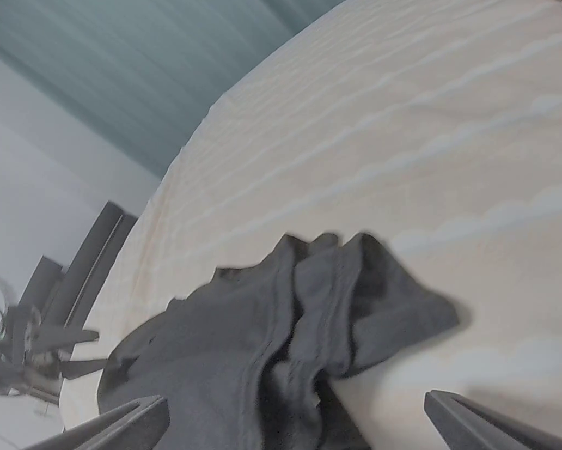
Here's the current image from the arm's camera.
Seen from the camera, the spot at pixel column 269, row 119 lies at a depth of 51.4 cm.
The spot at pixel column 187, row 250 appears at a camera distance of 41.8 cm.
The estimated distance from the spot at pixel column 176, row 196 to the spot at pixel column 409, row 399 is 68.4 cm.
